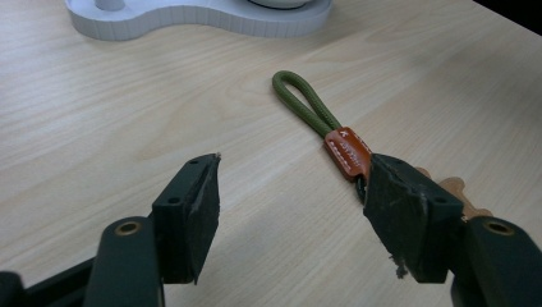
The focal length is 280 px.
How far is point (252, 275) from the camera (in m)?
0.127
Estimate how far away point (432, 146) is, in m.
0.203
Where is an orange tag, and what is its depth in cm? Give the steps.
Position in the image: (348, 151)
Edge pixels: (336, 164), (364, 144)
Apparent size = sqrt((364 - 336)^2 + (164 - 144)^2) = 34 px
True size: about 2.2 cm
Distance = focal length * true size / apparent size = 280 * 2.2 / 34 = 18.1 cm
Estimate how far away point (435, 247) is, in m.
0.068
